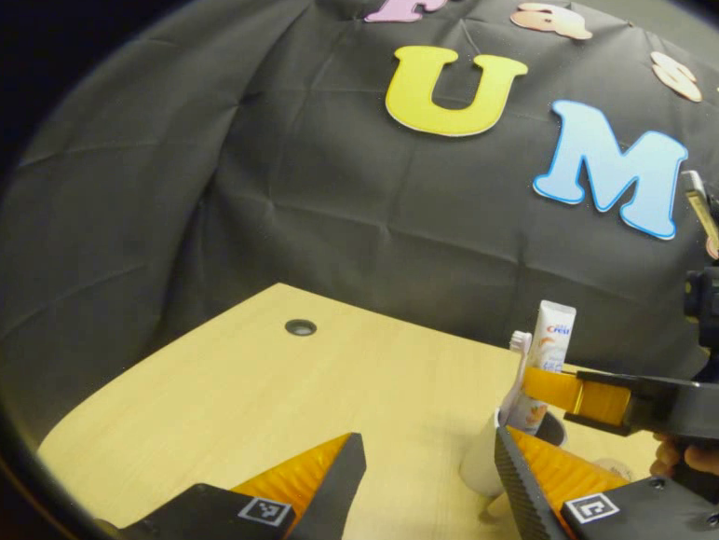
lens-to-pixel column 661, row 216 distance: 48.1 cm.
lens-to-pixel column 251, row 228 distance: 86.8 cm.
lens-to-pixel column 303, row 394 distance: 37.8 cm.
lens-to-pixel column 426, row 258 distance: 71.6 cm.
